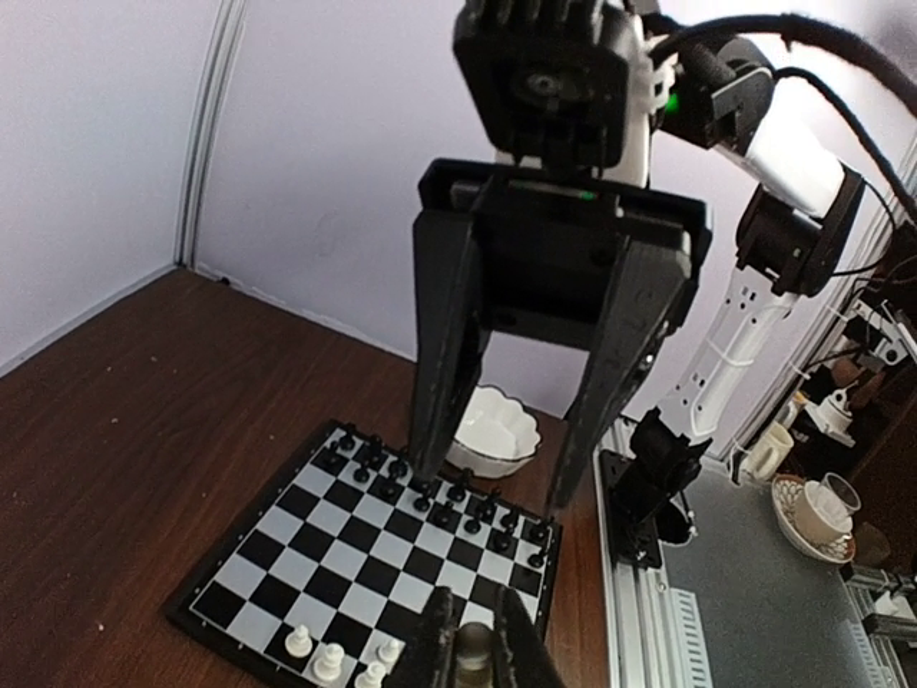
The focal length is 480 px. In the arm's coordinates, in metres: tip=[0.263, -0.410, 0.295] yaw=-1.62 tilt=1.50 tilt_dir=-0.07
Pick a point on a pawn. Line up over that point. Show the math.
Pawn: pixel (297, 644)
Going straight down, the gripper lands: below the picture
Error right in the picture ≈ -0.050 m
Error up in the picture ≈ 0.098 m
Picture right, in the arm's axes = (cos(yaw), sin(yaw)) = (cos(-1.62), sin(-1.62)) = (-0.049, -0.999)
Picture up, in the arm's axes = (-sin(yaw), cos(yaw)) = (0.999, -0.049)
Move = error right × picture right + error up × picture up = -0.050 × (-0.049, -0.999) + 0.098 × (0.999, -0.049) = (0.100, 0.045) m
Target = tip + move = (0.263, -0.410) + (0.100, 0.045) = (0.363, -0.365) m
Distance to move = √(0.100² + 0.045²) = 0.110 m
Lined up already (within 0.02 m)? 0.110 ≥ 0.02, so no
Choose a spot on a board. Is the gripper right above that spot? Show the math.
Board: pixel (333, 552)
Going straight down, the gripper lands: below the picture
Error right in the picture ≈ -0.043 m
Error up in the picture ≈ 0.193 m
Picture right, in the arm's axes = (cos(yaw), sin(yaw)) = (cos(-1.62), sin(-1.62)) = (-0.049, -0.999)
Picture up, in the arm's axes = (-sin(yaw), cos(yaw)) = (0.999, -0.049)
Move = error right × picture right + error up × picture up = -0.043 × (-0.049, -0.999) + 0.193 × (0.999, -0.049) = (0.195, 0.033) m
Target = tip + move = (0.263, -0.410) + (0.195, 0.033) = (0.458, -0.377) m
Distance to move = √(0.195² + 0.033²) = 0.198 m
Lined up (within 0.02 m)? 0.198 ≥ 0.02, so no
